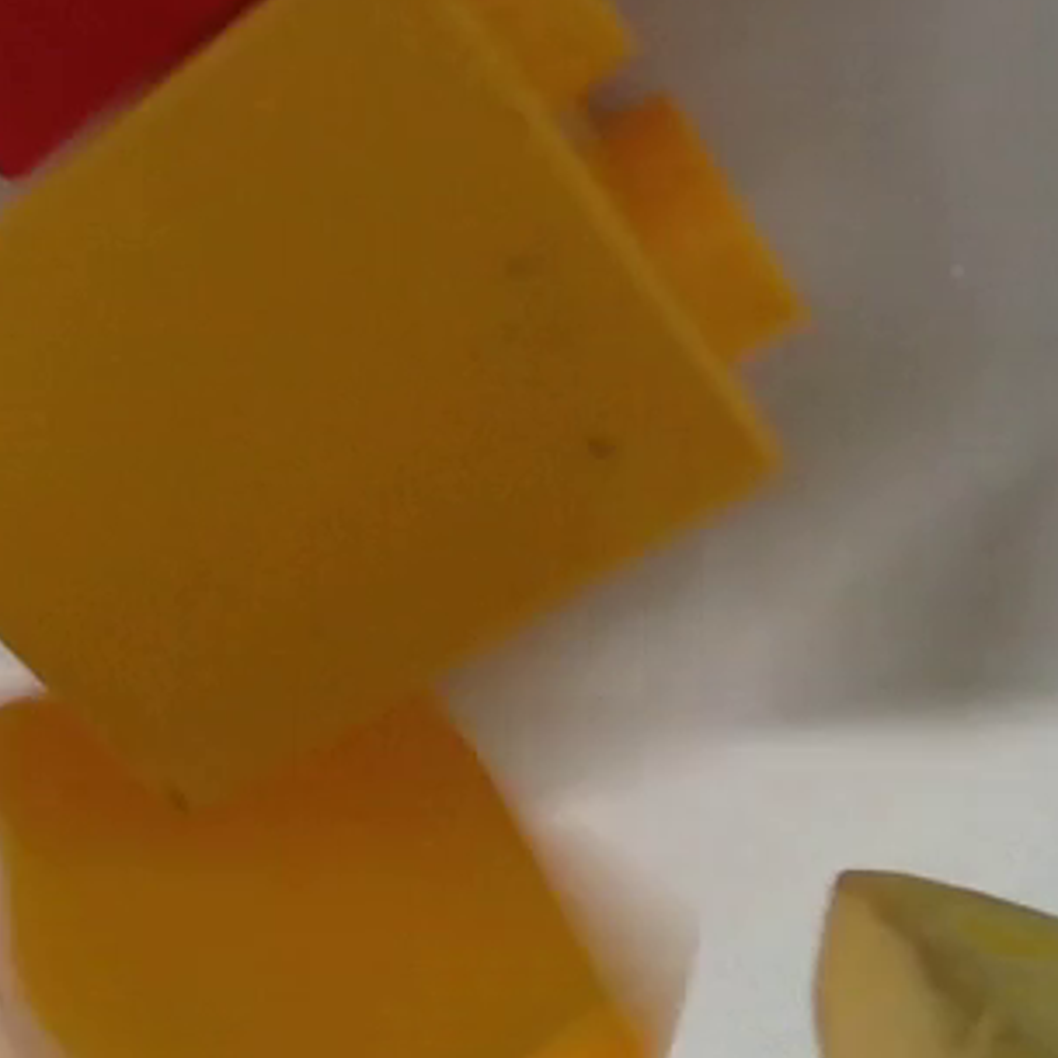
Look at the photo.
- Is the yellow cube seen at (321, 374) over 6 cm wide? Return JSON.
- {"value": false}
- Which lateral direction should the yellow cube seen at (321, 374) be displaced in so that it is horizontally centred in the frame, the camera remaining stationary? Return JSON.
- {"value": "right"}
